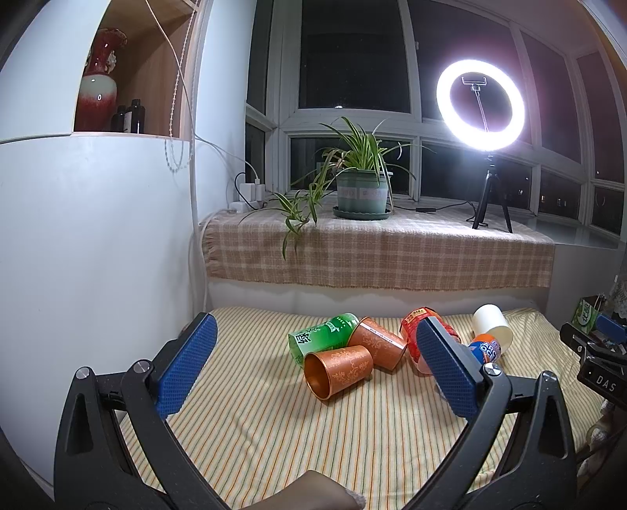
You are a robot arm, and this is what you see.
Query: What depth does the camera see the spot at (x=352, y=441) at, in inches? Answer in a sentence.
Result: The camera sees the spot at (x=352, y=441) at a depth of 8.8 in.
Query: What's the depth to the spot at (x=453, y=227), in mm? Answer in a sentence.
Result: Measured from the camera, the spot at (x=453, y=227) is 507 mm away.
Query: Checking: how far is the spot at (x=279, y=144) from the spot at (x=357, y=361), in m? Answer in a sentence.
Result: Taking depth into account, the spot at (x=279, y=144) and the spot at (x=357, y=361) are 1.101 m apart.
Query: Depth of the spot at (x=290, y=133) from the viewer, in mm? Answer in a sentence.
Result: From the viewpoint of this photo, the spot at (x=290, y=133) is 1135 mm away.
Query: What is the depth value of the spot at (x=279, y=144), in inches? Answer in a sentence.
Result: The spot at (x=279, y=144) is at a depth of 44.8 in.
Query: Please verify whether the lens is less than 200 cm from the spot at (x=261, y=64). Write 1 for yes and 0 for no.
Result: 1
